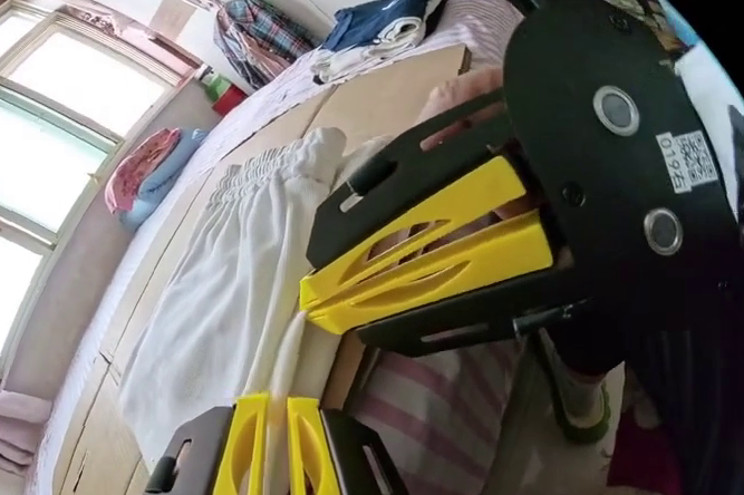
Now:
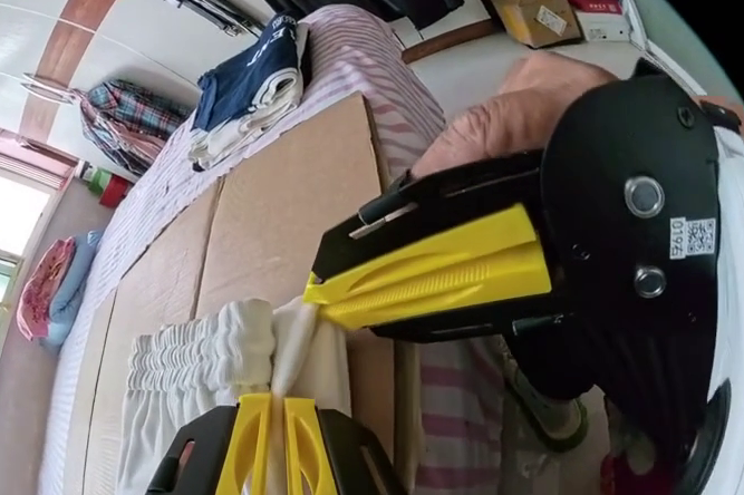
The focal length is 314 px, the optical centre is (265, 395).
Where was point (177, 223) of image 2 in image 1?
[286, 117]
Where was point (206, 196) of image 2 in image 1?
[317, 99]
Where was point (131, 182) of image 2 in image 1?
[247, 94]
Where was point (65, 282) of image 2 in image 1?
[161, 167]
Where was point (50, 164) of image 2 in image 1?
[173, 62]
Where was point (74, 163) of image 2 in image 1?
[196, 65]
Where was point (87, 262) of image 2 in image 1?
[187, 154]
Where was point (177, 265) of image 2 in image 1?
[278, 142]
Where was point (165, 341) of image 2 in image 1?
[256, 160]
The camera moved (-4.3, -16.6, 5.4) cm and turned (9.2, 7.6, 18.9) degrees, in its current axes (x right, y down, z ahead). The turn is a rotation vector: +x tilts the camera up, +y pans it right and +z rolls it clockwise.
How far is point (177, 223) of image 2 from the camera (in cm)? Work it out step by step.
In image 1: (286, 117)
Lens distortion: too large to triangulate
Estimated depth ~ 60.6 cm
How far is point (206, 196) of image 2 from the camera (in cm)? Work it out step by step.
In image 1: (317, 99)
Lens distortion: too large to triangulate
Estimated depth ~ 53.2 cm
